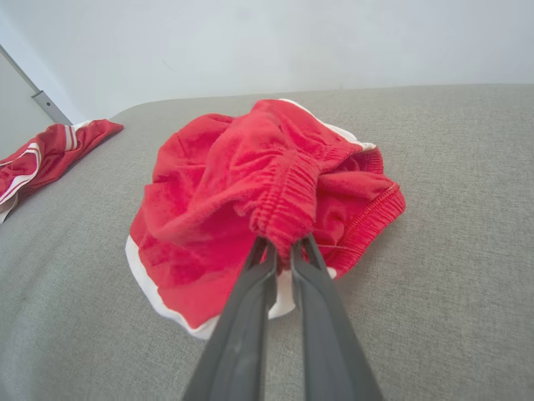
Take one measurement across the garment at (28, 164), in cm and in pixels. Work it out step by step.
True size ≈ 6.6 cm
Edge pixels: (17, 150), (44, 185)
Size in the image = √((44 - 17)² + (185 - 150)²) = 44 px
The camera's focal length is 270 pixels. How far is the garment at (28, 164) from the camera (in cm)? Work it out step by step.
Depth = focal length · true size / size in the image = 270 · 6.6 / 44 = 40.5 cm
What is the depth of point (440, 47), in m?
0.41
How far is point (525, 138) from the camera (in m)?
0.22
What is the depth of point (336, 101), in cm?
33.1
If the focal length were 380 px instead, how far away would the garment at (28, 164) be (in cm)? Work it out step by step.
Depth = focal length · true size / size in the image = 380 · 6.6 / 44 = 57.0 cm
